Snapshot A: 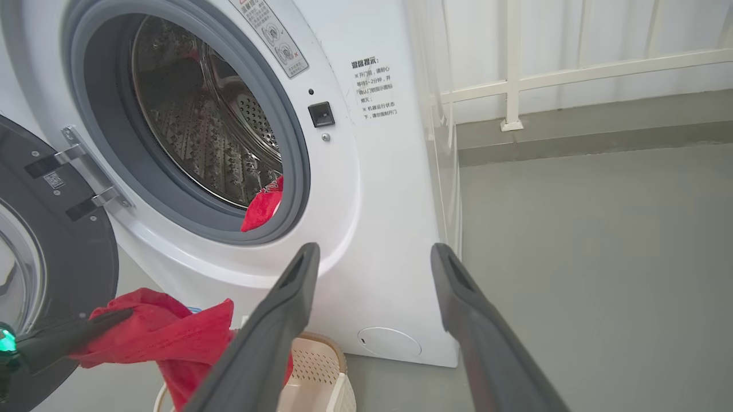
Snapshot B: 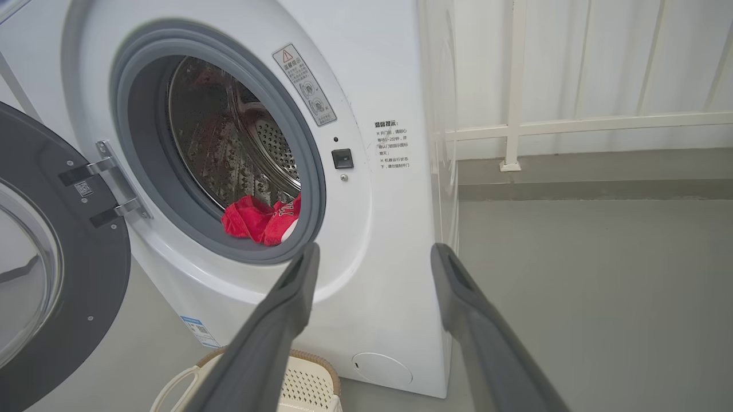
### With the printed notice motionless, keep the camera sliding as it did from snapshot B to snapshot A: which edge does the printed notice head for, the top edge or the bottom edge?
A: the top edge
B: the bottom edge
A

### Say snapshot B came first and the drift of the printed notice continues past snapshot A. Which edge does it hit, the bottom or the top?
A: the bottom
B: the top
B

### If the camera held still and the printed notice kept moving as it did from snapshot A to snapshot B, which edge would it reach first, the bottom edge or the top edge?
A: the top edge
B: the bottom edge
B

